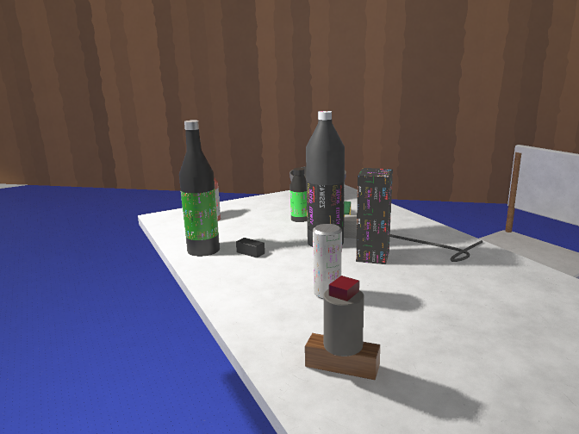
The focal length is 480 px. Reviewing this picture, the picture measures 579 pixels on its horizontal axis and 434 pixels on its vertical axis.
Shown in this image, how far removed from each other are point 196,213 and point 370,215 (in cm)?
38.1

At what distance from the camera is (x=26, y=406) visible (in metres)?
1.821

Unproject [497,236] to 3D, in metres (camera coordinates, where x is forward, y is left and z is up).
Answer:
(2.069, -0.915, -0.085)

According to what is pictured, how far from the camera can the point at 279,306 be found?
34.21 inches

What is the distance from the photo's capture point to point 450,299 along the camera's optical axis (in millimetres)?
872

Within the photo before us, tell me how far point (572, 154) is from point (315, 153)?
4.256ft

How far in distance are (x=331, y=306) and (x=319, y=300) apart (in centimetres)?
24.6

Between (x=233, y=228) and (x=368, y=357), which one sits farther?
(x=233, y=228)

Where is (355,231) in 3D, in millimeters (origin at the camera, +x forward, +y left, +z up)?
(1162, -162, -35)

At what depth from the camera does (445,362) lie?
696 millimetres

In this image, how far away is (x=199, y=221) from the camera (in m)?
1.065

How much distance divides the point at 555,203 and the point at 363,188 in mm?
1313

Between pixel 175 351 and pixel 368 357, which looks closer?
pixel 368 357

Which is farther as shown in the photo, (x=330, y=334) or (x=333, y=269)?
(x=333, y=269)

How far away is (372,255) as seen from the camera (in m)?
1.023

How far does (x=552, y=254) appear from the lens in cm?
187.2

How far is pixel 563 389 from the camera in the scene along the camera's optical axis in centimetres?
63.3

